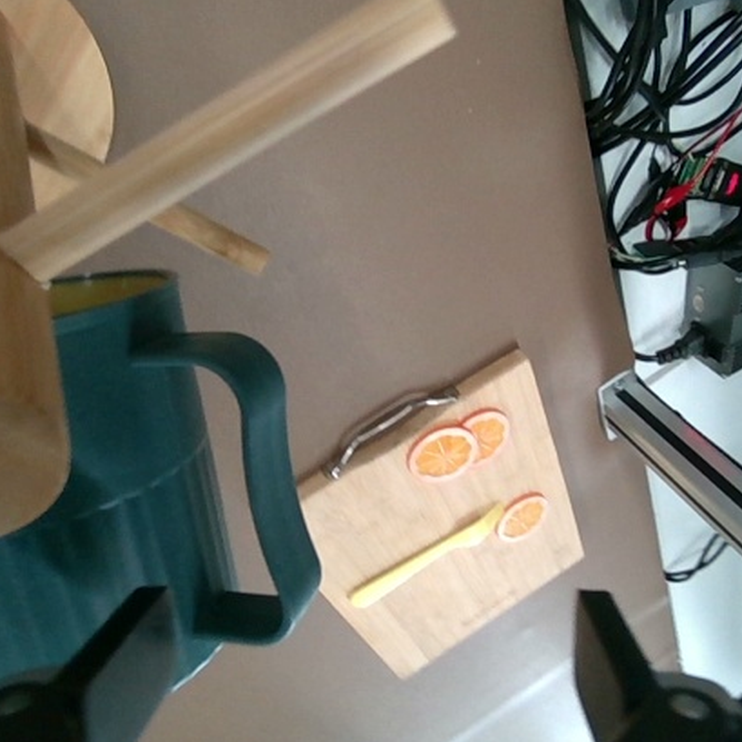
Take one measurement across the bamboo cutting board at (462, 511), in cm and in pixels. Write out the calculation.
True size ≈ 23.8 cm
Endpoints: (327, 596), (556, 453)
Size in pixels = sqrt((556 - 327)^2 + (596 - 453)^2) = 270 px
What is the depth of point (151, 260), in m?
0.385
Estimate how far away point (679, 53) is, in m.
0.468
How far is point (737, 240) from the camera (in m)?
0.562
